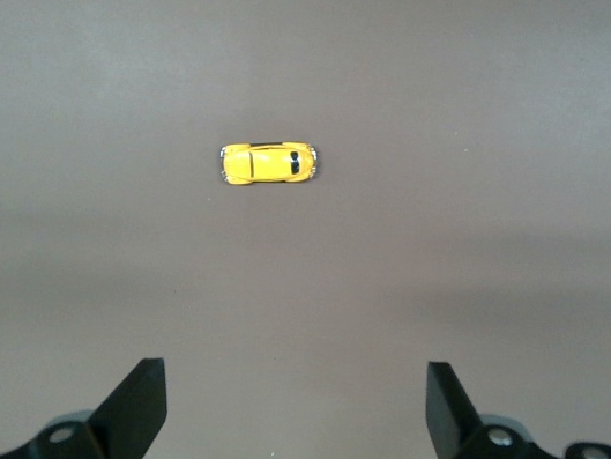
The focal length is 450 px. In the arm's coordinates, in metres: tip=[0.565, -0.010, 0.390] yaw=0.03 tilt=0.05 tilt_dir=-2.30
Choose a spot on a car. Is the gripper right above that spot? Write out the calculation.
Car: pixel (269, 163)
Going straight down, the gripper lands at: (327, 210)
Offset right in the picture ≈ -0.064 m
Offset up in the picture ≈ 0.059 m
Picture right, in the arm's axes = (cos(yaw), sin(yaw)) = (cos(0.03), sin(0.03)) = (1.000, 0.030)
Picture up, in the arm's axes = (-sin(yaw), cos(yaw)) = (-0.030, 1.000)
Move = offset right · picture right + offset up · picture up = -0.064 · (1.000, 0.030) + 0.059 · (-0.030, 1.000) = (-0.066, 0.057) m
Goal = tip + move = (0.565, -0.010) + (-0.066, 0.057) = (0.499, 0.047) m
Length of the move = √((-0.066)² + 0.057²) = 0.087 m
Lined up (within 0.02 m)? 0.087 ≥ 0.02, so no
